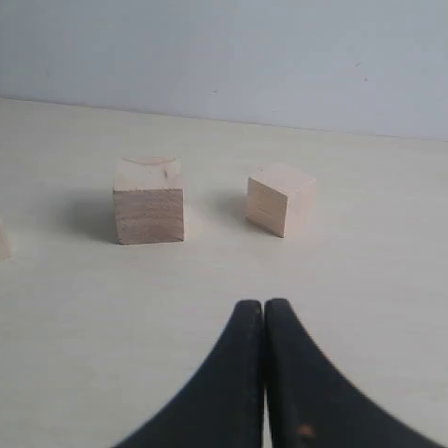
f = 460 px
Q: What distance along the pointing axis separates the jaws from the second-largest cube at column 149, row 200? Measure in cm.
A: 28.2cm
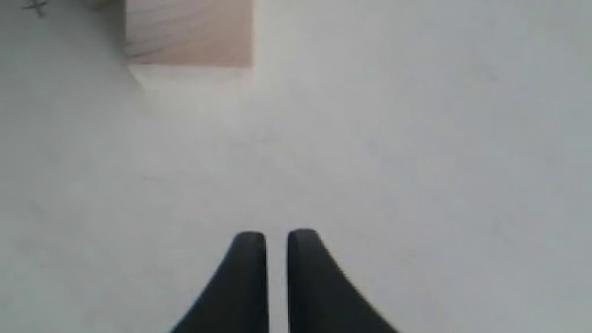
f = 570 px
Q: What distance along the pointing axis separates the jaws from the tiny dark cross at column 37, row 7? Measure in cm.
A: 10.9cm
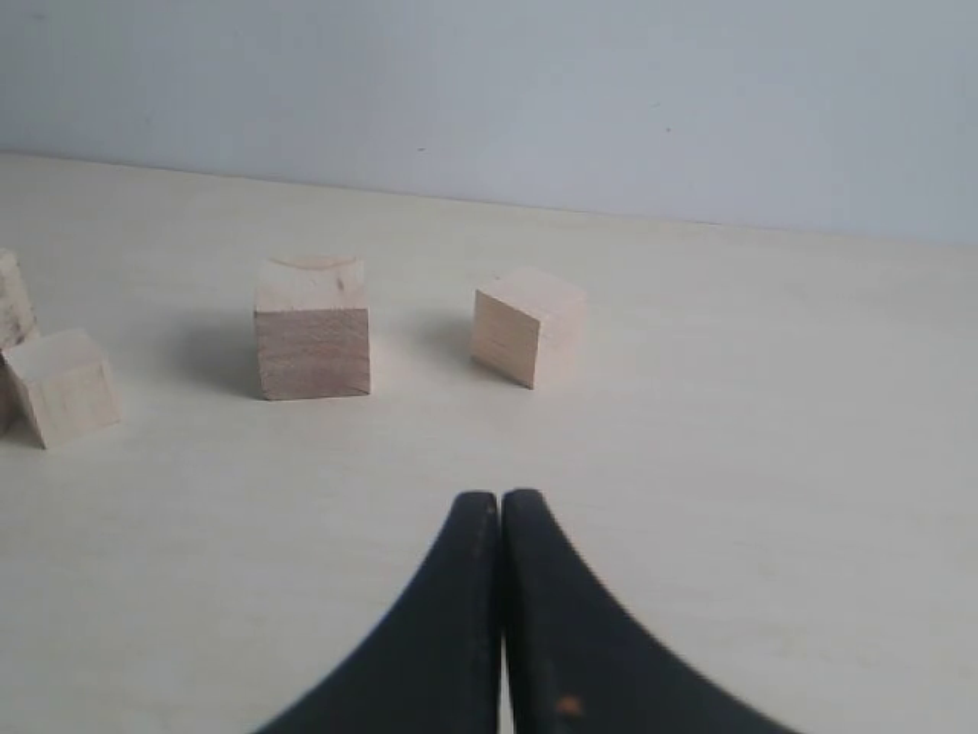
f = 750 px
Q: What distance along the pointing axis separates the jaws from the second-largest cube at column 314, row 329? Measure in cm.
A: 28.2cm
